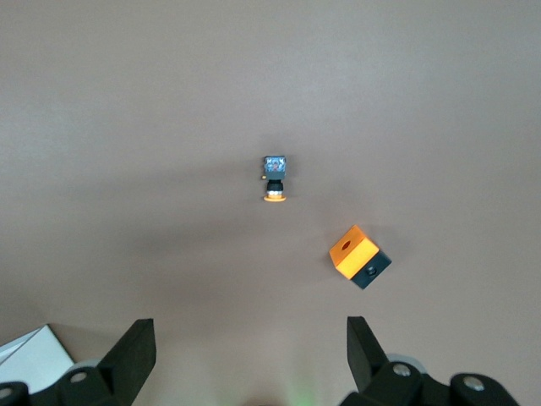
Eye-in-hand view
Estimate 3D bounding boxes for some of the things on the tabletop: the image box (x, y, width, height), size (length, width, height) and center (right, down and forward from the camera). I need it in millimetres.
- orange and black block: [330, 225, 61, 64], [73, 72, 75], [153, 91, 581] mm
- small toy figure: [262, 156, 25, 46], [76, 36, 29], [7, -42, 572] mm

